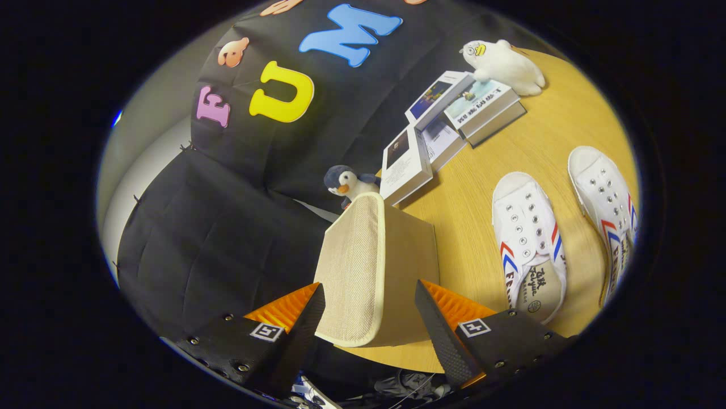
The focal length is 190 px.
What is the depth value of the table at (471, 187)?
It's 321 mm away.

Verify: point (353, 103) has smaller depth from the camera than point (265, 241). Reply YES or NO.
YES.

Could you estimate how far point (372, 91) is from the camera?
The camera is 592 mm from point (372, 91).

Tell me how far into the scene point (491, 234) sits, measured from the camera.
Somewhere near 245 mm.

